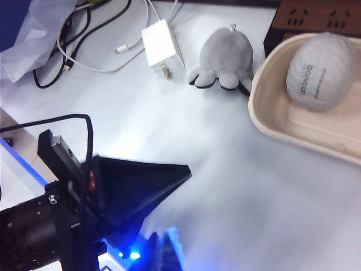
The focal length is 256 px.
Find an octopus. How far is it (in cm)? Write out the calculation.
Position in the image: (222, 60)
Endpoints: (219, 84), (227, 28)
Apparent size = √((227 − 219)² + (84 − 28)²) = 57 px
Real size ≈ 6.2 cm
Distance from the camera = focal length × real size ÷ apparent size = 256 × 6.2 ÷ 57 = 27.8 cm
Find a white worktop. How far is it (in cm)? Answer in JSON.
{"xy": [236, 169], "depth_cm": 29.6}
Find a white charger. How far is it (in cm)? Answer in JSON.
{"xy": [162, 47], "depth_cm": 35.4}
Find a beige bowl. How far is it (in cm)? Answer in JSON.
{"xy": [271, 121], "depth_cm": 28.4}
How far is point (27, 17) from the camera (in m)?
0.47
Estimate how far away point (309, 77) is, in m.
0.24
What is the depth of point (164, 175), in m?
0.23
